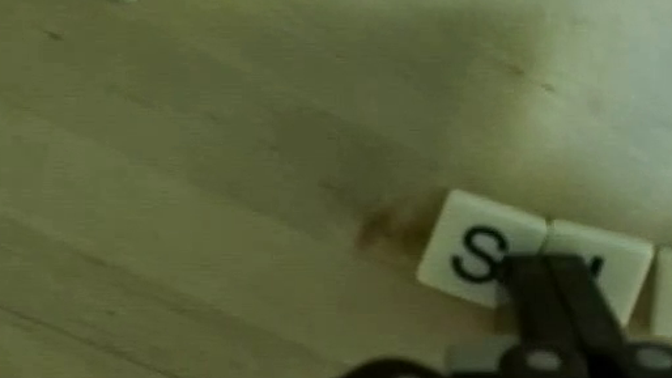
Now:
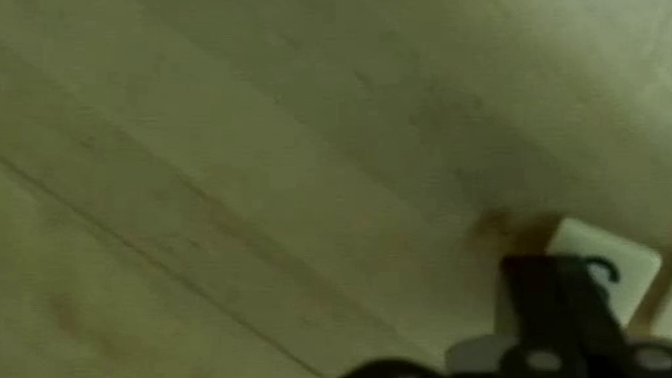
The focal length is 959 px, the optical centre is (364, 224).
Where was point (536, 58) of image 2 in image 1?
[365, 60]
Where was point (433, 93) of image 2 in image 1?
[281, 117]
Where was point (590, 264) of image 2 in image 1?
[477, 246]
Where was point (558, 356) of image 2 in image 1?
on the gripper
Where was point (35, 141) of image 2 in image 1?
out of view
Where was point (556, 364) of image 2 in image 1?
on the gripper
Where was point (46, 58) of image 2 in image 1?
out of view
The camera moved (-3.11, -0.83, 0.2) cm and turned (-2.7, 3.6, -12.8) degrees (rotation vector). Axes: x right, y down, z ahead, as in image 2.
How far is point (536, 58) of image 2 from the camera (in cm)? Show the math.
Same point in image 1: (365, 60)
Lens distortion: small
Without the rotation = (365, 60) rotated by (2.7, -3.6, 12.8) degrees = (347, 11)
Parallax in x = 347 − 536 = -189 px
Pixels from centre = 347 − 364 = -17 px
Depth = (focal length × move right − pixels from centre × move ahead) ÷ parallax = (959 × (-3.11) − (-17) × 0.2) ÷ (-189) = (-2982.49 − (-3.4)) ÷ (-189) = -2979.09 ÷ (-189) = 15.8 cm
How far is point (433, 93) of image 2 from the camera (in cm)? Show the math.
Same point in image 1: (281, 117)
Lens distortion: small
Without the rotation = (281, 117) rotated by (2.7, -3.6, 12.8) degrees = (251, 48)
Parallax in x = 251 − 433 = -182 px
Pixels from centre = 251 − 364 = -113 px
Depth = (focal length × move right − pixels from centre × move ahead) ÷ parallax = (959 × (-3.11) − (-113) × 0.2) ÷ (-182) = (-2982.49 − (-22.6)) ÷ (-182) = -2959.89 ÷ (-182) = 16.3 cm
